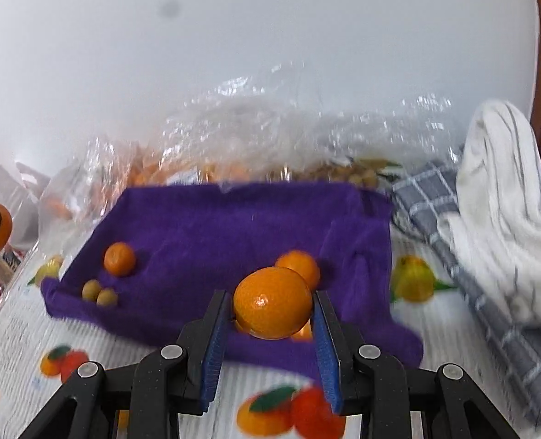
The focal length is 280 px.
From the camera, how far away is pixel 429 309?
8.97 inches

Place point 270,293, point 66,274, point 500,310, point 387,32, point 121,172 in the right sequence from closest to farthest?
point 270,293 → point 500,310 → point 66,274 → point 387,32 → point 121,172

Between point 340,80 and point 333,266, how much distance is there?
0.915 feet

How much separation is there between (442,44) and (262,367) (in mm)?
486

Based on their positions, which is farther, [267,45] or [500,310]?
[267,45]

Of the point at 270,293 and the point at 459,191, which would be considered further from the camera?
the point at 459,191

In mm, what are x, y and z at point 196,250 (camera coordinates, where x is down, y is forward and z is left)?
(36, 324, 87)

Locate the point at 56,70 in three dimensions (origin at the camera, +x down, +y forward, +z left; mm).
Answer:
(-298, 376, 420)

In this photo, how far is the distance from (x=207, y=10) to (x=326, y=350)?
439mm

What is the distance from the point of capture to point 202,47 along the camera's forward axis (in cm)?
36.2

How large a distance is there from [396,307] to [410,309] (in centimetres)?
1.5

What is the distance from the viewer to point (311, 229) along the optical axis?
0.324 meters

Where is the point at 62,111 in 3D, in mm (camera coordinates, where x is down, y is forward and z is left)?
(-227, 436, 430)

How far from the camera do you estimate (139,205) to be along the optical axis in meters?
0.386

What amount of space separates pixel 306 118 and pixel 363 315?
250 millimetres

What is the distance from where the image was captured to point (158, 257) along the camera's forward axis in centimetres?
32.3

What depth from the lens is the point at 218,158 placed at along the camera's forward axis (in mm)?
382

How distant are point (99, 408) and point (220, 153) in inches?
14.15

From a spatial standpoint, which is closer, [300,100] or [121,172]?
[300,100]

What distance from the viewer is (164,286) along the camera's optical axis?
0.288 m

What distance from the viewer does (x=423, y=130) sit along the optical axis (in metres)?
0.282

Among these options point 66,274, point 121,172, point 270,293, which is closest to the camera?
point 270,293

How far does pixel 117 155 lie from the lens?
0.415 m
